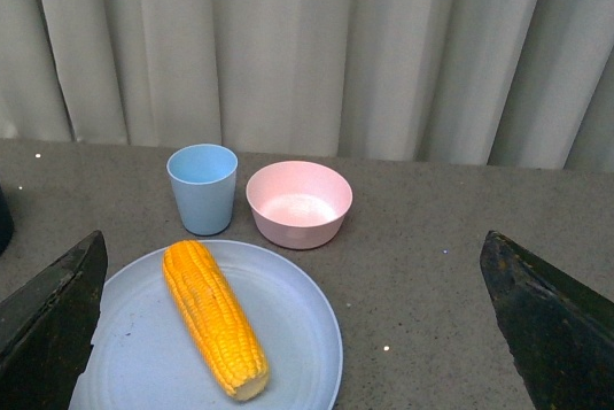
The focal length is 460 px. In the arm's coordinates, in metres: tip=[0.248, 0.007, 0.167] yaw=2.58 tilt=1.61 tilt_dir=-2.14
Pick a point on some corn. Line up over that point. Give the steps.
Corn: pixel (222, 334)
Going straight down, the gripper lands: below the image
Gap right in the image ~ -0.035 m
Gap up in the image ~ 0.166 m
Image right, in the arm's axes = (cos(yaw), sin(yaw)) = (cos(2.58), sin(2.58)) = (-0.846, 0.533)
Image up, in the arm's axes = (-sin(yaw), cos(yaw)) = (-0.533, -0.846)
Move = gap right * image right + gap up * image up = -0.035 * (-0.846, 0.533) + 0.166 * (-0.533, -0.846) = (-0.059, -0.159) m
Goal = tip + move = (0.248, 0.007) + (-0.059, -0.159) = (0.189, -0.152) m
Length of the move = sqrt((-0.059)**2 + (-0.159)**2) = 0.170 m
Lined up before moving (within 0.02 m)? 0.170 >= 0.02, so no
